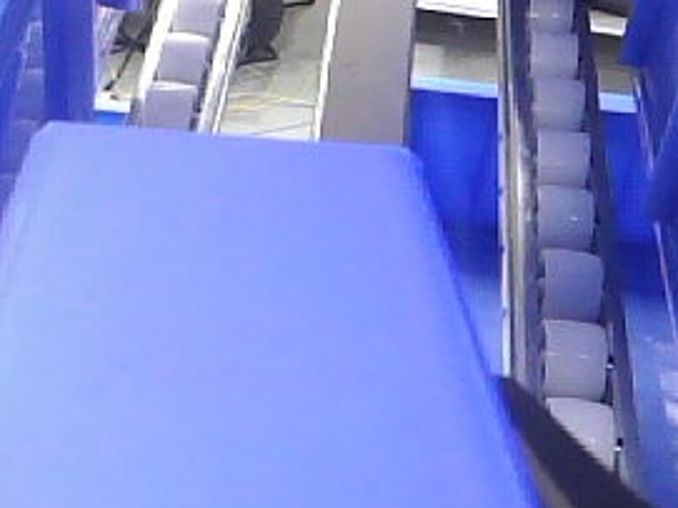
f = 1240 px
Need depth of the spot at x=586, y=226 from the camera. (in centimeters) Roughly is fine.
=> 52cm.
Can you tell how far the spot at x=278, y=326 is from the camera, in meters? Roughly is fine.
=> 0.10m.
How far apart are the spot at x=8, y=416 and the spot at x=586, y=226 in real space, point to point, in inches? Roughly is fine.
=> 18in.
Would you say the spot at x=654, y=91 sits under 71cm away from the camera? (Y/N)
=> Y.
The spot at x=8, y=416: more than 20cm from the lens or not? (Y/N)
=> N.
